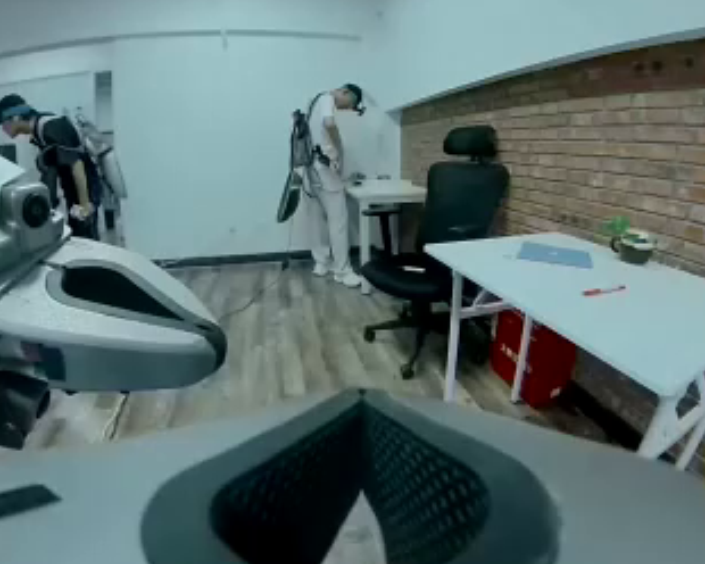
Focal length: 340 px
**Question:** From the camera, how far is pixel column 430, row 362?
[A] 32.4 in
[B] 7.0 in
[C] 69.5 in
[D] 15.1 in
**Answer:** [C] 69.5 in

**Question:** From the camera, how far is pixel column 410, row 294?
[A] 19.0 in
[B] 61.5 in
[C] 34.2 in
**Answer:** [B] 61.5 in

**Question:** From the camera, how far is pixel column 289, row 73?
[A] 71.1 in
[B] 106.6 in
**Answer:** [B] 106.6 in

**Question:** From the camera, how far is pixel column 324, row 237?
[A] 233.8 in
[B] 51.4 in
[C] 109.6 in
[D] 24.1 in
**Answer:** [C] 109.6 in

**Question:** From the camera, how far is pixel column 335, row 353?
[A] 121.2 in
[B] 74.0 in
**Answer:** [B] 74.0 in

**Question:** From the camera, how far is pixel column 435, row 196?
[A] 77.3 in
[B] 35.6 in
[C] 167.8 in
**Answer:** [A] 77.3 in

